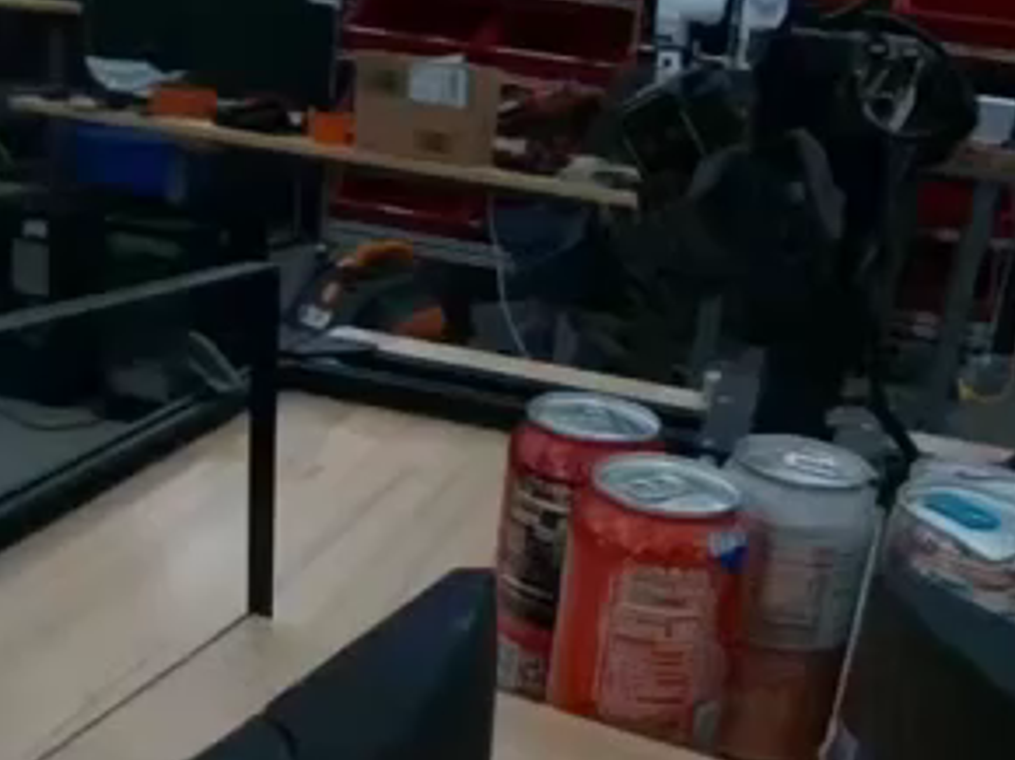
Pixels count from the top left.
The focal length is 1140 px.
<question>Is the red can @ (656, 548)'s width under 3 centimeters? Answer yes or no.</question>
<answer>no</answer>
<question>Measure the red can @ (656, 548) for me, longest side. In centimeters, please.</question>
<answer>9.8</answer>
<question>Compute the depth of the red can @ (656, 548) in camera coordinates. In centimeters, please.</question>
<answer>38.0</answer>
